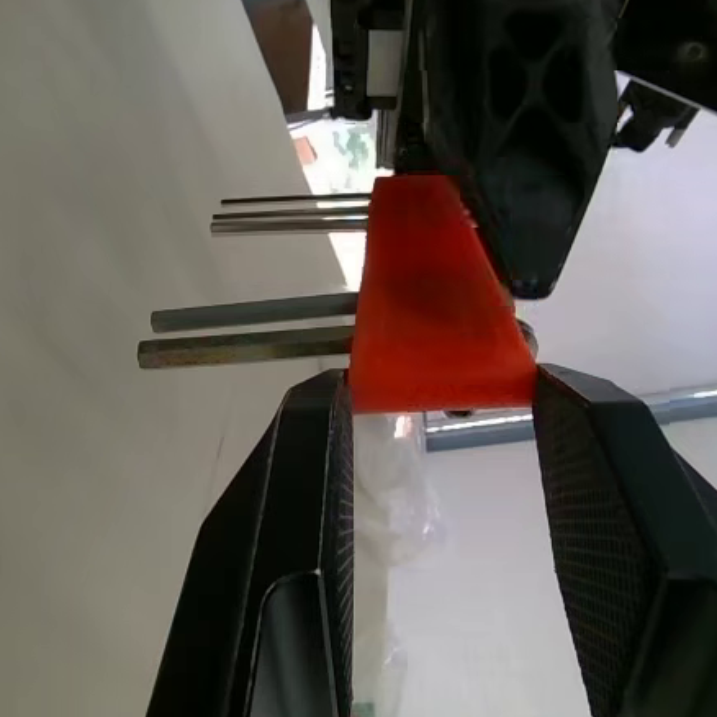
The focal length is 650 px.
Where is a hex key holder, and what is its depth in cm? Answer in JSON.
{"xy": [428, 310], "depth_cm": 9.8}
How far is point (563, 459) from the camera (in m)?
0.081
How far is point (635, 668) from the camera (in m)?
0.063
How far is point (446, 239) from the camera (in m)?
0.109
